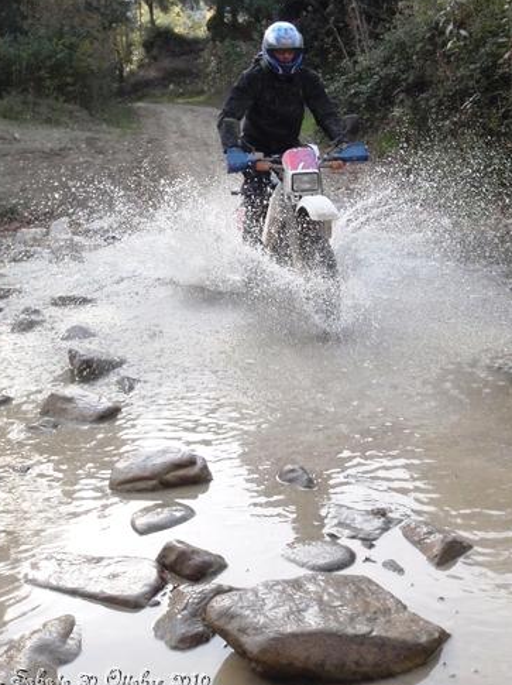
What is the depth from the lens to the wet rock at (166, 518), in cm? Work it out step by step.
Opposite edges: (130, 527), (192, 507)
Actual span across the view: about 27.7 cm
Apparent span = sqrt((192 - 130)^2 + (527 - 507)^2) = 65 px
Focal length: about 810 px
Distance from the camera = focal length * actual span / apparent span = 810 * 27.7 / 65 = 345.2 cm
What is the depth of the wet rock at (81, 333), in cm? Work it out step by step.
Opposite edges: (61, 336), (96, 333)
Actual span across the view: about 28.3 cm
Apparent span = sqrt((96 - 61)^2 + (336 - 333)^2) = 35 px
Distance from the camera = focal length * actual span / apparent span = 810 * 28.3 / 35 = 654.9 cm
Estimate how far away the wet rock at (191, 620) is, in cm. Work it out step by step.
Opposite edges: (154, 636), (231, 586)
Actual span across the view: about 30.5 cm
Apparent span = sqrt((231 - 154)^2 + (636 - 586)^2) = 92 px
Distance from the camera = focal length * actual span / apparent span = 810 * 30.5 / 92 = 268.5 cm
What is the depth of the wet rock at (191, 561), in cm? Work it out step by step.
Opposite edges: (159, 551), (220, 573)
Actual span across the view: about 24.3 cm
Apparent span = sqrt((220 - 159)^2 + (573 - 551)^2) = 65 px
Distance from the camera = focal length * actual span / apparent span = 810 * 24.3 / 65 = 302.8 cm
